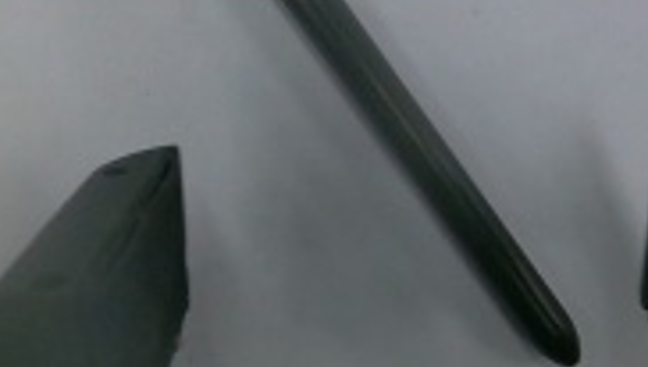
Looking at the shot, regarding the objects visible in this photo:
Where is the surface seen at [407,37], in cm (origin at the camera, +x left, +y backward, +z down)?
(-1.3, -11.7, -2.2)

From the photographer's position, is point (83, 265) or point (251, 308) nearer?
point (83, 265)

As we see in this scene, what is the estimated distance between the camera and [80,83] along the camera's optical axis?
4.69 inches

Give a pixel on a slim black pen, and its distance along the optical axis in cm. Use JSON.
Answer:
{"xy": [361, 76], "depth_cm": 11.5}

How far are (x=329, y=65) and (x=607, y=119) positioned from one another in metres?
0.044

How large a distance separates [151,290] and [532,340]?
6.6 centimetres

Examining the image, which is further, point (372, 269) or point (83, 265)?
point (372, 269)

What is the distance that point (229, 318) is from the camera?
0.415 ft

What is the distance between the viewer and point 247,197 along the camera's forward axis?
122mm

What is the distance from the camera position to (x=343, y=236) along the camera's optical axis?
0.124m

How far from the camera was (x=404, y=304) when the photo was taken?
4.94 inches

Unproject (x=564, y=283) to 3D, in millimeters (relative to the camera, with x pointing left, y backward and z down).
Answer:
(-39, -124, 16)

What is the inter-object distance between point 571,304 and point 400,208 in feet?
0.105

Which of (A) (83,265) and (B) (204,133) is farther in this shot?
(B) (204,133)

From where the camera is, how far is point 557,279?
0.407 ft

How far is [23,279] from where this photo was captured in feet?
0.224

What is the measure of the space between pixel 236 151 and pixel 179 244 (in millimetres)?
18

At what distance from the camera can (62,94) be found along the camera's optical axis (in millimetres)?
120
